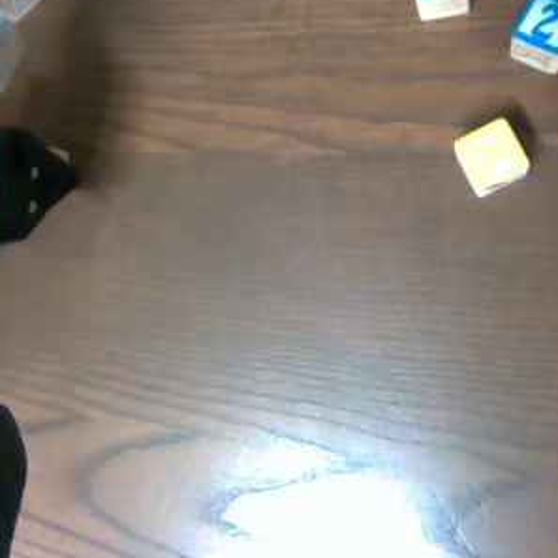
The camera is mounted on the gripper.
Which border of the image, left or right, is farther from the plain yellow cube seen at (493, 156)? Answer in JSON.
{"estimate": "left"}
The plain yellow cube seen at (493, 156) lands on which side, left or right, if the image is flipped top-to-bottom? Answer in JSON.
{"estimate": "right"}
